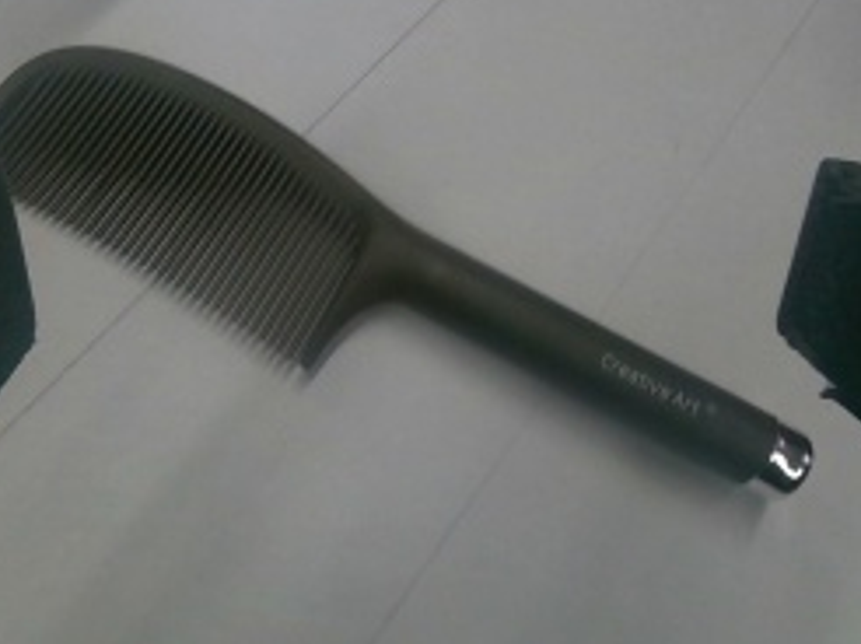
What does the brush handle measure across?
1.6cm
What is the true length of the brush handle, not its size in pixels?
10.3cm
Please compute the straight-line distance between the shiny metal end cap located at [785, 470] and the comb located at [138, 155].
17.3cm
